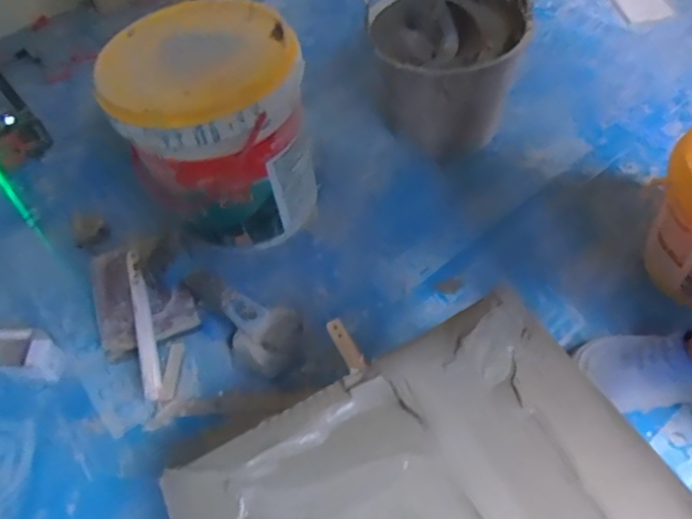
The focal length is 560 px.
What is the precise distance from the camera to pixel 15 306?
1033 mm

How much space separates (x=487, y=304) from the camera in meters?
0.50

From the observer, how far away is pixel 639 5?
1367 mm

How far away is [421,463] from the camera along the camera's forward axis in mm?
428

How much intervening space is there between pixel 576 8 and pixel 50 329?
54.80 inches

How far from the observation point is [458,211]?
1.05m

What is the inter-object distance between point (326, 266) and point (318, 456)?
1.880ft

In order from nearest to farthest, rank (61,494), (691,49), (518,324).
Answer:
(518,324), (61,494), (691,49)

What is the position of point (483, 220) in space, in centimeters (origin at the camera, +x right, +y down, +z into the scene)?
(25.6, -7.2, 102.0)

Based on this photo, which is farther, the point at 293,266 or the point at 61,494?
the point at 293,266

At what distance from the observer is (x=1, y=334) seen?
0.89 m

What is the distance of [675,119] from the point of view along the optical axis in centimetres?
112.6

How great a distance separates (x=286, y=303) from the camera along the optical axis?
0.95 meters

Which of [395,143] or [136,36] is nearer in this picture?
[136,36]

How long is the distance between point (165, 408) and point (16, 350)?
0.25 m

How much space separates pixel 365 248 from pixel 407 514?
0.66 meters

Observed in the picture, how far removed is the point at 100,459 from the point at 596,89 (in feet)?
3.95

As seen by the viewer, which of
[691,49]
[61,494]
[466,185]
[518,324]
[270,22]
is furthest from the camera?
[691,49]

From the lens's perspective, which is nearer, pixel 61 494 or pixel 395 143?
pixel 61 494

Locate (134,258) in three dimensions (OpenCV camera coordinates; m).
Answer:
(-0.354, -0.003, 0.959)

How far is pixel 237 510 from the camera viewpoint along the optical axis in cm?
43.0

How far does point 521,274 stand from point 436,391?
540 millimetres

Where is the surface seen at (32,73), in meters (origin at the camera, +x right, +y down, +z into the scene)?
(-0.761, -0.453, 1.396)
